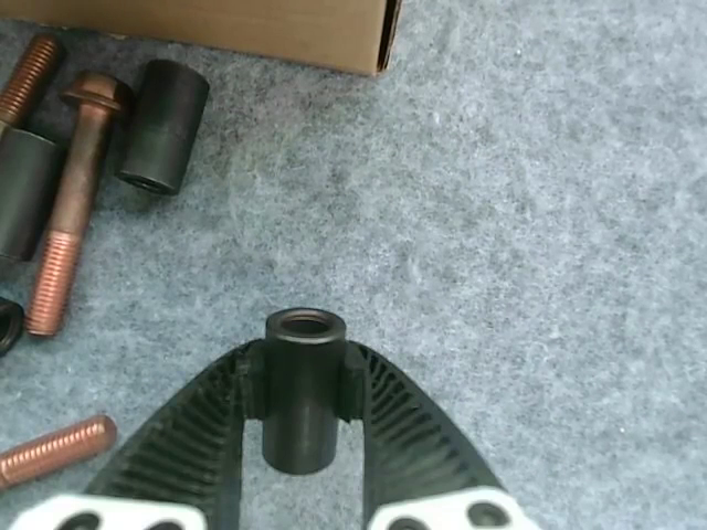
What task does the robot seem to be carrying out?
Picking up a metal part
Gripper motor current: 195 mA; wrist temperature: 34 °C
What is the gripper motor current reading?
The gripper motor current is 195 mA.
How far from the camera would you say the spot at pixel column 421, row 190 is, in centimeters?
The depth is 15.4 cm.
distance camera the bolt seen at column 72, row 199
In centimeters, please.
Its depth is about 14.4 cm.
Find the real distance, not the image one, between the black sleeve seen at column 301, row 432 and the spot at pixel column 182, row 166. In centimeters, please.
Best guess: 8.5 cm.
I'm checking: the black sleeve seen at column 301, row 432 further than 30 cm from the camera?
no
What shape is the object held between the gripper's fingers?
A hollow cylinder
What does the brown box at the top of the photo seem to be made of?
Cardboard
